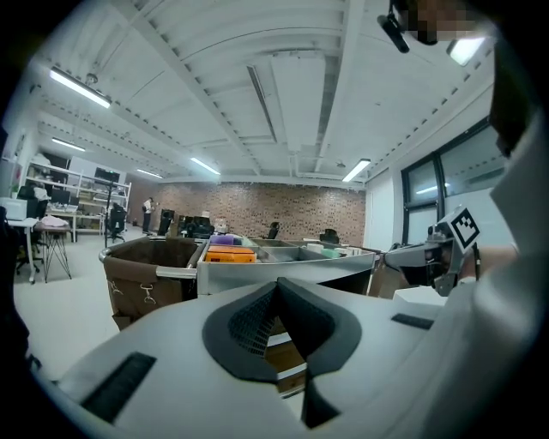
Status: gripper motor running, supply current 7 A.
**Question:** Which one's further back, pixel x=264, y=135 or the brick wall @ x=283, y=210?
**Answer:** brick wall @ x=283, y=210

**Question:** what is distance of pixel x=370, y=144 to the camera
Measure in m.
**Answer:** 2.06

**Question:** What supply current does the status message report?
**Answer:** The status message reports a supply current of 7 A.

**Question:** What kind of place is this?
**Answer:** A large workshop or office space

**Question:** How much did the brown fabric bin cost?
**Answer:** I can't tell the bin's price from a photo.

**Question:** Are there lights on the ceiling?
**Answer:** Yes, there are.

